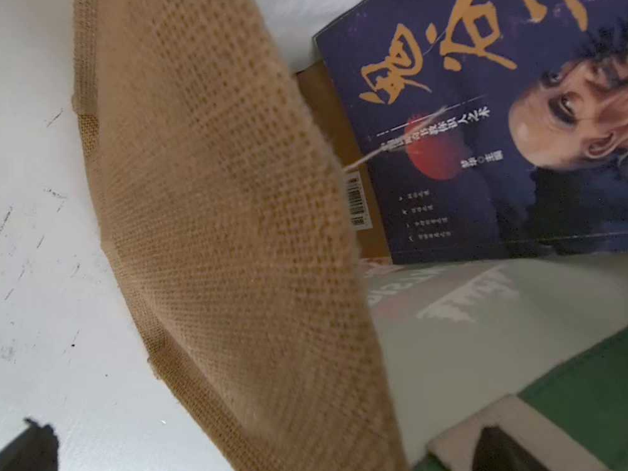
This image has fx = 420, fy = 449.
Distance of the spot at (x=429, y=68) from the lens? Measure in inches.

8.1 in

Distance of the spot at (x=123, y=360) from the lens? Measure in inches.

10.6 in

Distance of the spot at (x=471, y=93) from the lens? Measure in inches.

7.9 in

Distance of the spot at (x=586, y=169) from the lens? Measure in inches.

7.3 in

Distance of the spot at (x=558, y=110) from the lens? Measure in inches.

7.2 in

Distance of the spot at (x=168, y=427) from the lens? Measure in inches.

11.1 in

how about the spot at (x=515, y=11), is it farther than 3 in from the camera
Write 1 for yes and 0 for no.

1

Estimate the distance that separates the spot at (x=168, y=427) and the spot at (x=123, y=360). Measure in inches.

2.1 in

